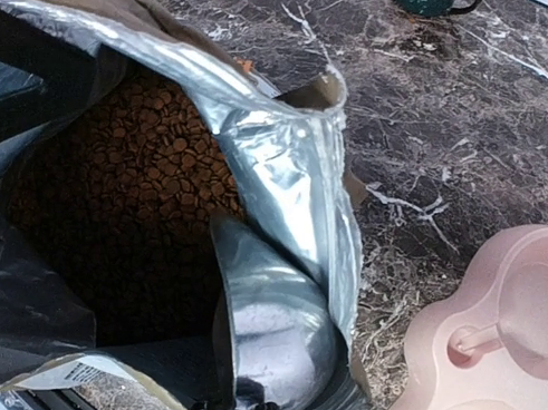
Which object, pixel x=538, y=139 or pixel x=314, y=303, has more distance to the camera?
Answer:
Pixel x=538, y=139
What's the camera depth reading for pixel x=465, y=310?
Answer:
26.9 centimeters
Estimate, in the real 3D scene, the distance from pixel x=314, y=303 to pixel x=284, y=220.
Answer:
2.7 centimeters
How far is pixel x=383, y=249 from where the picture was taken?
Answer:
34.5 centimeters
